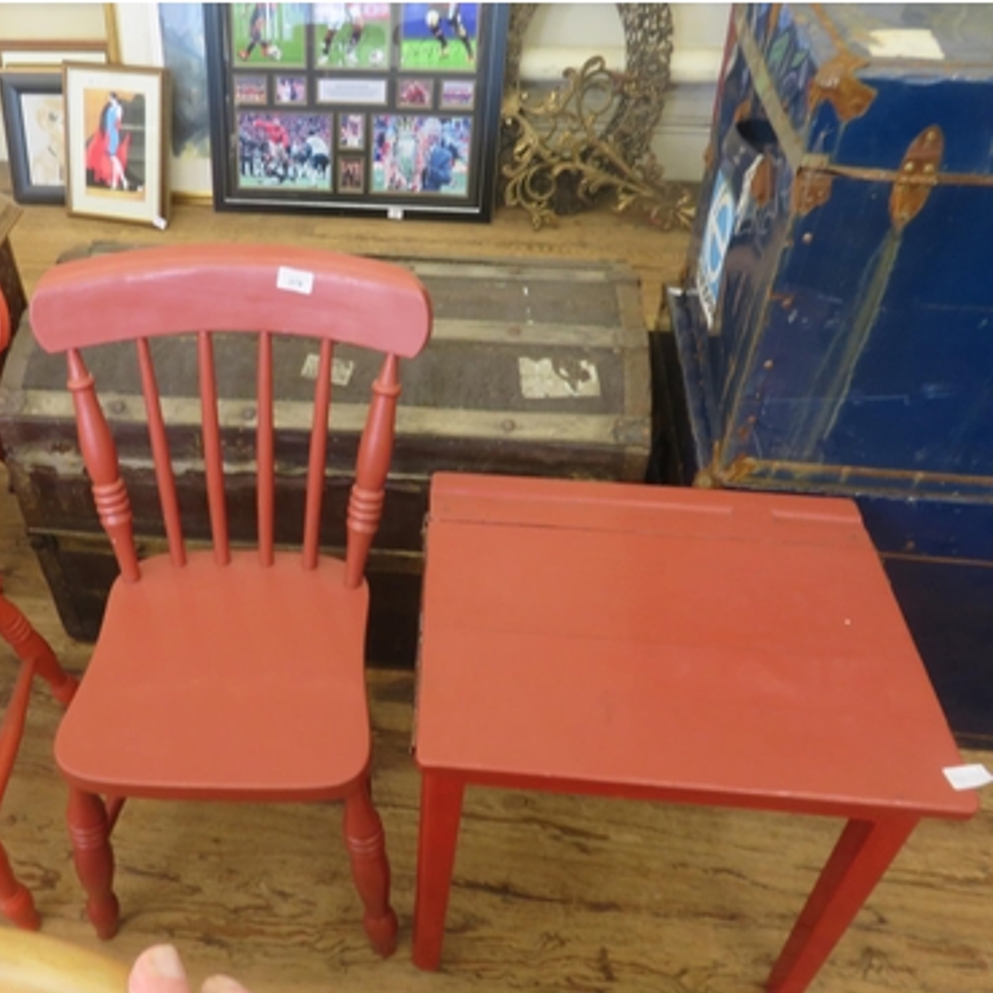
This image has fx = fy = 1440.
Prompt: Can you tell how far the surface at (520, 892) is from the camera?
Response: about 187.7 cm

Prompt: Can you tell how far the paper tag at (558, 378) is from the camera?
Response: about 190.1 cm

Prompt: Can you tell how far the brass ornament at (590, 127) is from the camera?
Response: about 291.4 cm

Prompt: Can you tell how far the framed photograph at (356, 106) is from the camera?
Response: about 290.9 cm

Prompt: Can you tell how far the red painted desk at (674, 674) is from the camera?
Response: about 153.0 cm

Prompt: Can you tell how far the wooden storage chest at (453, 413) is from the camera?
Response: about 186.4 cm

